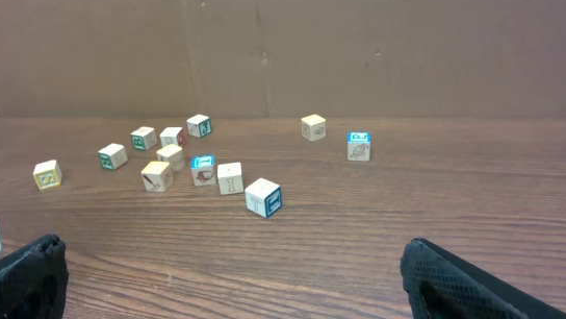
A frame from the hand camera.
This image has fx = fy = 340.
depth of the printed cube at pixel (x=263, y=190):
390 millimeters
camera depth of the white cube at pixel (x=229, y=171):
437 millimeters
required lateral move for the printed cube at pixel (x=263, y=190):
right
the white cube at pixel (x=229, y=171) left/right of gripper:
left
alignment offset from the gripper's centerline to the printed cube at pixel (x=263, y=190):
right 24 millimeters, down 154 millimeters
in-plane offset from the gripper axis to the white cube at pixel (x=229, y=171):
left 18 millimeters, down 159 millimeters
